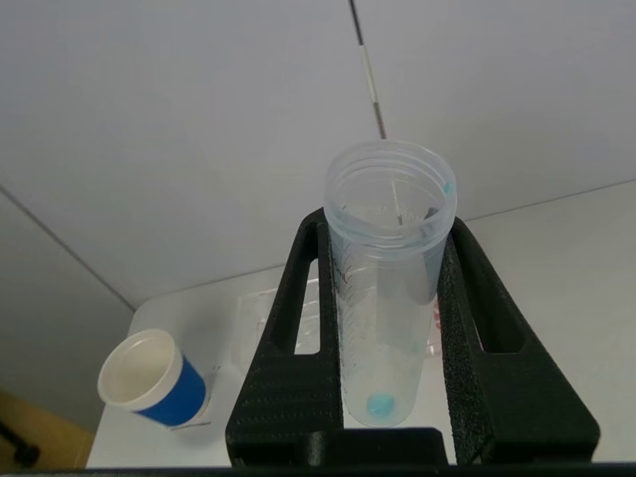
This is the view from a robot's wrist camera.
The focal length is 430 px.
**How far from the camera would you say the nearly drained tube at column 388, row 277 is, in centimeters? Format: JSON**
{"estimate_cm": 11.0}

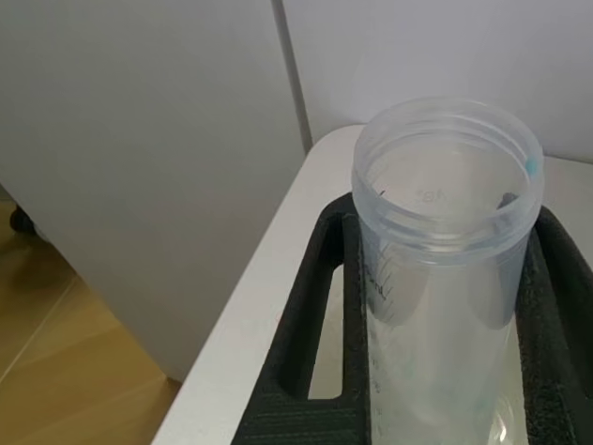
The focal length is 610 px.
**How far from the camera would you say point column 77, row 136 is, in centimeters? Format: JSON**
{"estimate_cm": 56.4}

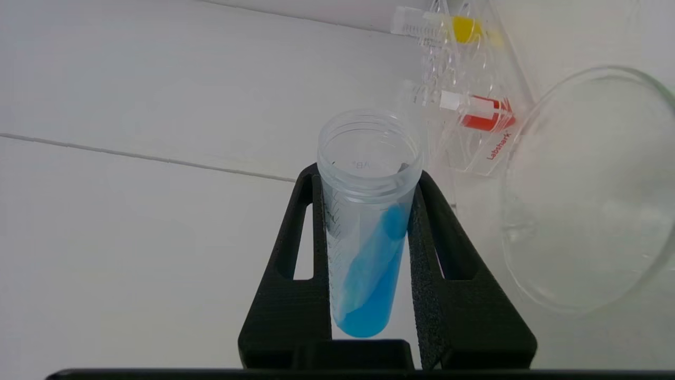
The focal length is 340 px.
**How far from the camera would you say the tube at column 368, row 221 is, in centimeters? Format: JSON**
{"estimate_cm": 11.3}

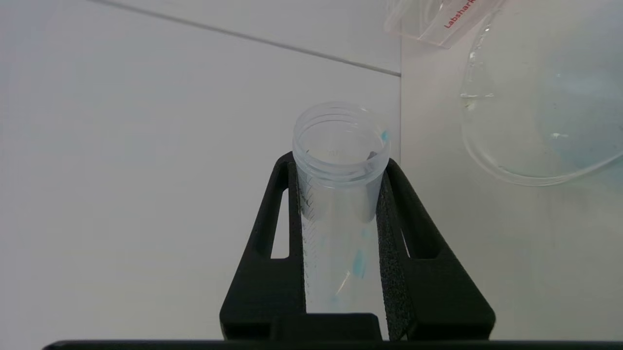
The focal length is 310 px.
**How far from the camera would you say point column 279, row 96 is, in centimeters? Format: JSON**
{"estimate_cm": 38.0}

